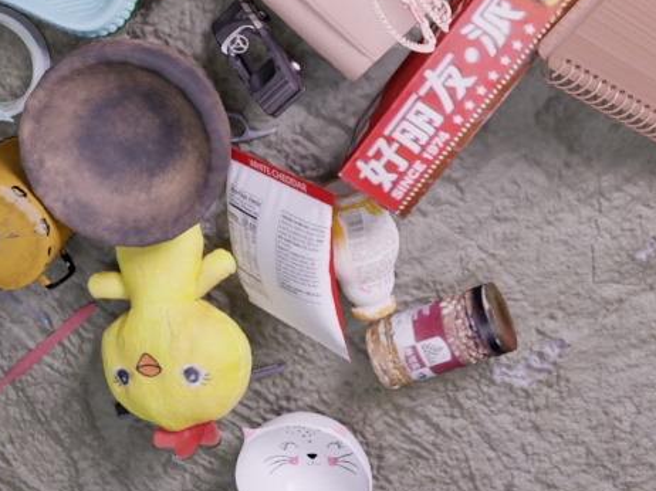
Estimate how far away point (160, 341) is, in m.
1.018
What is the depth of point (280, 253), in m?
0.983
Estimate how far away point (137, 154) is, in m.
0.966
